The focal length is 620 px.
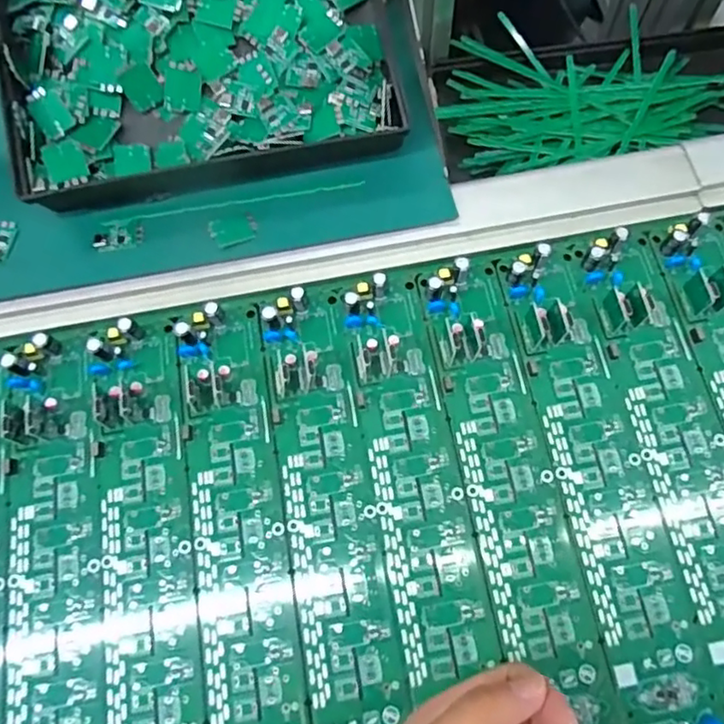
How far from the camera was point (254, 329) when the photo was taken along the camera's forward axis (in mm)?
368

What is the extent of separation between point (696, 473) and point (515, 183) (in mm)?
196

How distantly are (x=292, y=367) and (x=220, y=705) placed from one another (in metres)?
0.172

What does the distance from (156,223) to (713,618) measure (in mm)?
373

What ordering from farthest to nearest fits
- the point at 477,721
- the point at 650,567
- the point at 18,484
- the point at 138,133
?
the point at 138,133
the point at 18,484
the point at 650,567
the point at 477,721

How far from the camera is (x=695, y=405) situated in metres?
0.338

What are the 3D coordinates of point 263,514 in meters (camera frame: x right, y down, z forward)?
(-0.052, 0.080, 0.332)

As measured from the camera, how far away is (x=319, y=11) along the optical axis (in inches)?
15.05

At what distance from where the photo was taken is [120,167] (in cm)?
37.9

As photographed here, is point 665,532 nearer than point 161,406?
Yes

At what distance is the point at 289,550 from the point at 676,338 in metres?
0.247

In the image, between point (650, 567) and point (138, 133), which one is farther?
point (138, 133)

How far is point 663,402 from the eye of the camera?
34.0 centimetres

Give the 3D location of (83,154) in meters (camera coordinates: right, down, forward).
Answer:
(-0.164, -0.123, 0.370)

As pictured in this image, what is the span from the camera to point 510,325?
0.359m

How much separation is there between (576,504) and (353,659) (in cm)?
13.8

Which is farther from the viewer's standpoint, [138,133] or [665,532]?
[138,133]

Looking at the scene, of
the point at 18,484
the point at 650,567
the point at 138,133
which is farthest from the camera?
the point at 138,133

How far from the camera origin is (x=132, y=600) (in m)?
0.322

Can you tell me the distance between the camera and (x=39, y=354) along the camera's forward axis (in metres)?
0.363

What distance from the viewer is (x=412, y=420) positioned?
34.4 cm

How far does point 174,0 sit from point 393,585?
36.0 cm

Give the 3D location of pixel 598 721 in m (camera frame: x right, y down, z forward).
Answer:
(0.112, 0.169, 0.292)
